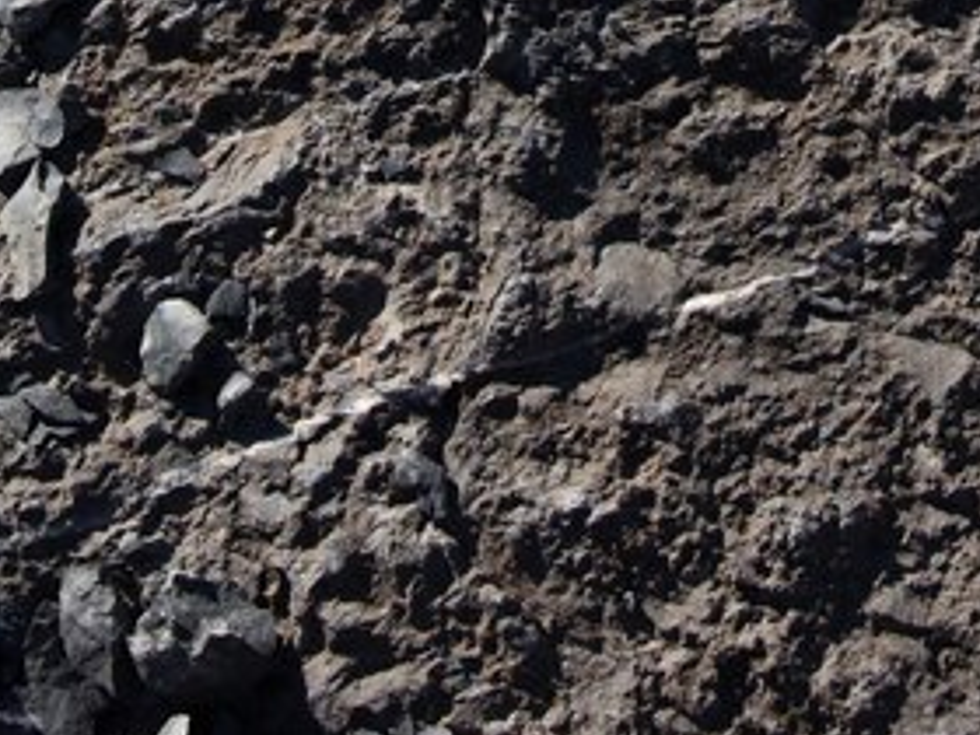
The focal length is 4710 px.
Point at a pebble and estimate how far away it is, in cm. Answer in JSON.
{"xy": [201, 642], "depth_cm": 140.3}
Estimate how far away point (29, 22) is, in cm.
150.2
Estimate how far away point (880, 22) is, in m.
1.433
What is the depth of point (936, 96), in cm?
141.8
